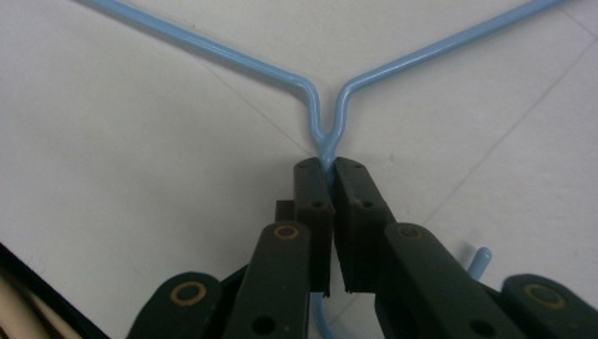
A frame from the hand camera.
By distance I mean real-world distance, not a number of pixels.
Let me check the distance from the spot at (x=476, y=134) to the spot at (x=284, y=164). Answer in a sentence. Measured in 3D, the distance from the spot at (x=476, y=134) to the spot at (x=284, y=164) is 2.7 inches.
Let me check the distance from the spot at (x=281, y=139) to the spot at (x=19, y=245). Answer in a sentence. Measured in 3D, the distance from the spot at (x=281, y=139) to the spot at (x=19, y=245) is 4.6 inches.
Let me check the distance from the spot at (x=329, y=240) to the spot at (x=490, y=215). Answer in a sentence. Measured in 3D, the distance from the spot at (x=329, y=240) to the spot at (x=490, y=215) is 2.8 inches.
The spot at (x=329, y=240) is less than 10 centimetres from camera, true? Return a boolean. True
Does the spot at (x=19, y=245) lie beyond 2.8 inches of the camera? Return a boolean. True
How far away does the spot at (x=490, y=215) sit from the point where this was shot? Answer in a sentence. The estimated depth of the spot at (x=490, y=215) from the camera is 4.3 inches.
